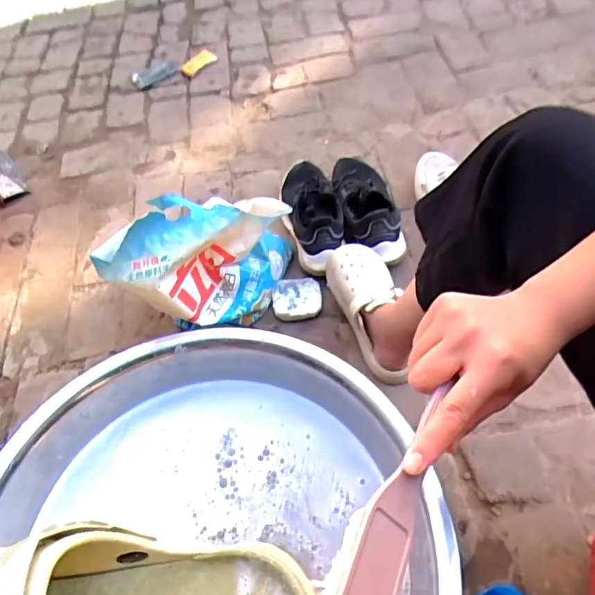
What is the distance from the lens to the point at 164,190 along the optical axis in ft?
4.091

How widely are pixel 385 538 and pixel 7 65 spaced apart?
74.86 inches

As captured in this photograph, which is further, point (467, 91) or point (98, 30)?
point (98, 30)

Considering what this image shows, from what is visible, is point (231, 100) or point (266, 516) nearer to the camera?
point (266, 516)

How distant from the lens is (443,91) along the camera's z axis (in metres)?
1.272

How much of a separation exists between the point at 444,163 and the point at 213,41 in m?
1.030

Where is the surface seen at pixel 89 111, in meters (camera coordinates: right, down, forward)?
(-0.597, -0.533, 1.434)

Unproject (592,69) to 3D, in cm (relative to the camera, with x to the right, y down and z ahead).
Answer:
(72.3, -55.8, 122.2)

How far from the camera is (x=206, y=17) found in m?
1.701

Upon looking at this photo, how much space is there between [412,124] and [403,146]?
99mm

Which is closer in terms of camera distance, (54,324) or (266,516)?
(266,516)

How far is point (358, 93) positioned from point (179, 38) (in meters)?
0.728

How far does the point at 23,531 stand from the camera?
702mm

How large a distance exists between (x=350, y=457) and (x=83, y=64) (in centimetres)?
153.6

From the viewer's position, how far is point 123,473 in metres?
0.734

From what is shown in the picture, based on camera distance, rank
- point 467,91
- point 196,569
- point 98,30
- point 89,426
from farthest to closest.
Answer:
1. point 98,30
2. point 467,91
3. point 89,426
4. point 196,569

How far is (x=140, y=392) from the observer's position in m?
0.784

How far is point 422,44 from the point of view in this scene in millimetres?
1335

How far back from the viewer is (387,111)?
1299mm

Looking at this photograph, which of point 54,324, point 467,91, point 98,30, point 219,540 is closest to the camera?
point 219,540

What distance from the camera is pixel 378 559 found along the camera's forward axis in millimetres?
286

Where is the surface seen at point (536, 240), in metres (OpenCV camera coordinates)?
(0.227, -0.054, 0.475)

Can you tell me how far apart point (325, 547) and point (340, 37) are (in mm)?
1478
